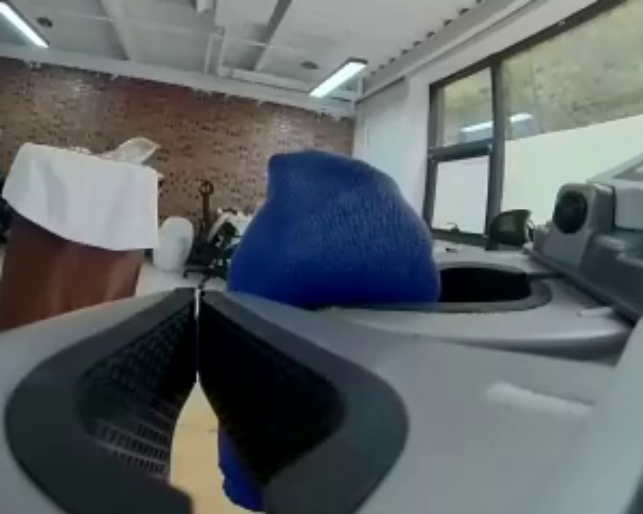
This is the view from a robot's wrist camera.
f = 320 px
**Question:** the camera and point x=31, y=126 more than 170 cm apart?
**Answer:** yes

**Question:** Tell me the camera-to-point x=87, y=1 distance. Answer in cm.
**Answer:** 204

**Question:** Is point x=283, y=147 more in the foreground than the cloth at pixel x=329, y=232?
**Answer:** no

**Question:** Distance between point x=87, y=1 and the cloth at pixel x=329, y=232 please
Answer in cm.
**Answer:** 397

